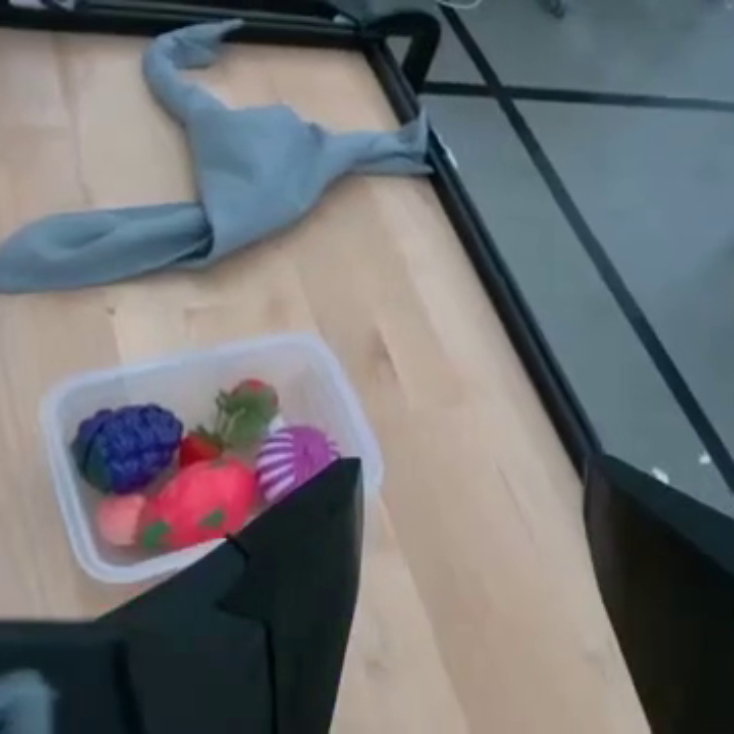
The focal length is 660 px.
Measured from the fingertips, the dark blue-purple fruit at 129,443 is 30.2 cm away.
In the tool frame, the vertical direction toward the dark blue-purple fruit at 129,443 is down.
